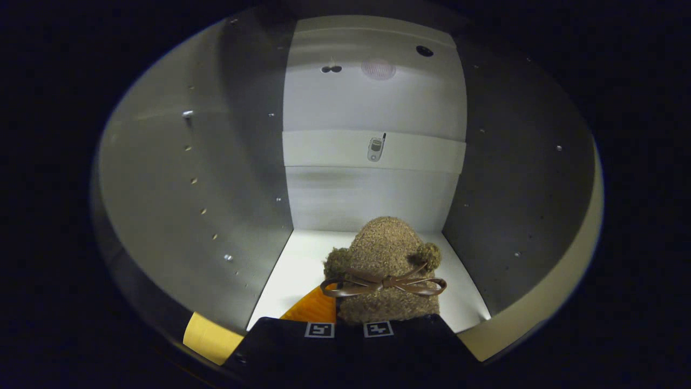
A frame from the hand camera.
* **depth to the shoe cabinet at (372, 148) (centimeters):** 28.2
* **sensor-to-point (218, 149) distance (centimeters):** 13.2
* **camera range to point (376, 176) (centimeters):** 30.6
* **farther item, point (455, 295) vs point (435, 183):** point (435, 183)
